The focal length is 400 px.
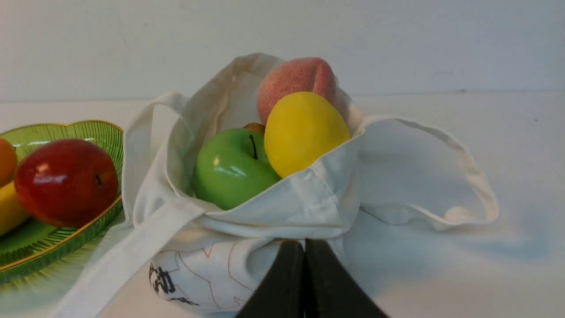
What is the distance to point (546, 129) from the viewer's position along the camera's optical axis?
18.27 inches

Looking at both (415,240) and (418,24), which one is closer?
(415,240)

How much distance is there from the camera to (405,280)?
0.302 metres

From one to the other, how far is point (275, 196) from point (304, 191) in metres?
0.020

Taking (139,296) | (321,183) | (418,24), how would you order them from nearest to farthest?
(321,183)
(139,296)
(418,24)

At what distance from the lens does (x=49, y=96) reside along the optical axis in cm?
61.0

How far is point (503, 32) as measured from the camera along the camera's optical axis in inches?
20.08

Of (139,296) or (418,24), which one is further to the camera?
(418,24)

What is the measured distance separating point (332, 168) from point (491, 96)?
0.374 metres

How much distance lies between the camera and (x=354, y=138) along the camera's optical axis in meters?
0.287

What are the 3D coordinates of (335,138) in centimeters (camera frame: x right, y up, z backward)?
(3.2, 2.0, -28.7)

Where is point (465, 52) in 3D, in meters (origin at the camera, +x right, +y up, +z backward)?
(0.230, 0.150, -0.530)

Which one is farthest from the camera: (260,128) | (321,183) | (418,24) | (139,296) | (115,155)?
(418,24)

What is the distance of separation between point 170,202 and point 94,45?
1.266ft

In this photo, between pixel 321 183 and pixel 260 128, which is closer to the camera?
pixel 321 183

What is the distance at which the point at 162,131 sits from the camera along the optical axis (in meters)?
0.349

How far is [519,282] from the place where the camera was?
29.3cm

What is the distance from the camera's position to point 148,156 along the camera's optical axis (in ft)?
1.136

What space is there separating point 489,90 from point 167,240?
0.489 m

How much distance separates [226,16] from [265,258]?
364 mm

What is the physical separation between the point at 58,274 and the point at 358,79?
0.424 metres

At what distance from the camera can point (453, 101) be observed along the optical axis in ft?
1.759

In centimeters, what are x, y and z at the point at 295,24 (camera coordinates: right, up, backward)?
(0.6, 18.3, -51.7)
